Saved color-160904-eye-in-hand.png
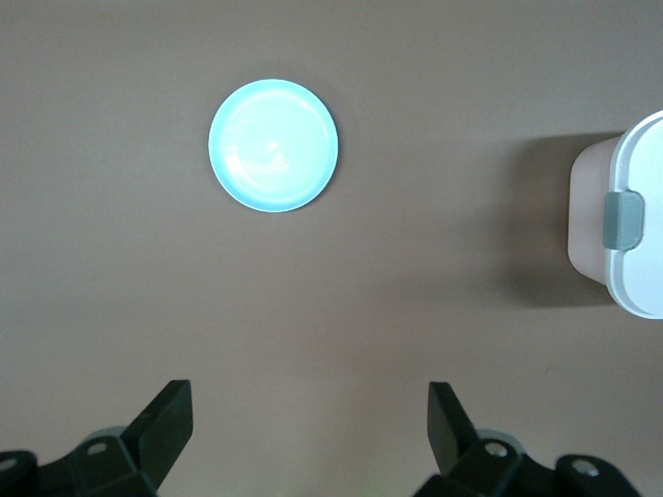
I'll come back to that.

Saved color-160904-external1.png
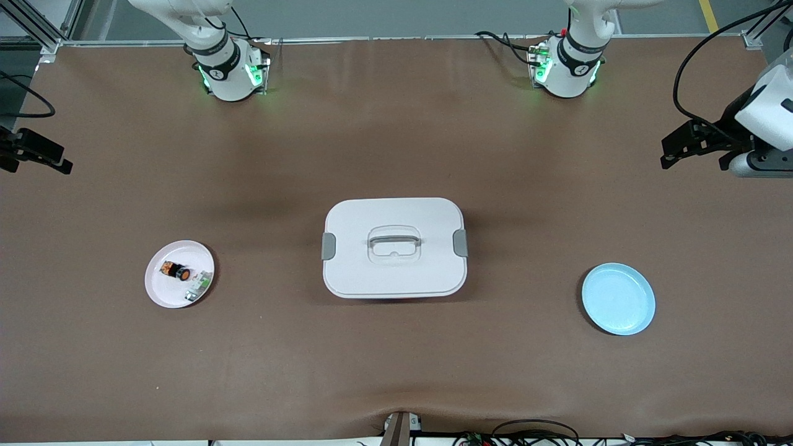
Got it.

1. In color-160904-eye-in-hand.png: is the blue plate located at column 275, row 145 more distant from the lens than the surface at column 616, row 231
yes
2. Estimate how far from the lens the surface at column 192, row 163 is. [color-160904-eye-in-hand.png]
59.3 centimetres
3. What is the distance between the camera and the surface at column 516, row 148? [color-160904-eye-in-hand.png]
58.3 centimetres
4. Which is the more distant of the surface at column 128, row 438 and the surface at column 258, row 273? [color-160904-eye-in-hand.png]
the surface at column 258, row 273
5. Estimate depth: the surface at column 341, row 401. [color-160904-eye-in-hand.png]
64.9 centimetres
